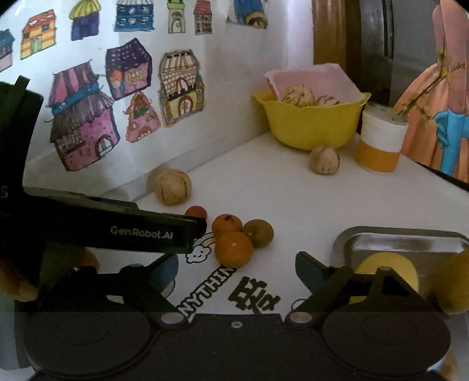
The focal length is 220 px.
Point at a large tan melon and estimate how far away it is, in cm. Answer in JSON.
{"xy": [173, 188], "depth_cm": 24.8}
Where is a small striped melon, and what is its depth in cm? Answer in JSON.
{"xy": [324, 160], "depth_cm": 29.1}
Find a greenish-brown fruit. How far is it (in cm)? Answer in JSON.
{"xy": [258, 233], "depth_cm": 19.3}
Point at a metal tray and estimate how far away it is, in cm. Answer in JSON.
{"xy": [402, 237], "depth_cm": 18.0}
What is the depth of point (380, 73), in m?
0.462
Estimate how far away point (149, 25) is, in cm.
17.8
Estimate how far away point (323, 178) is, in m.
0.300
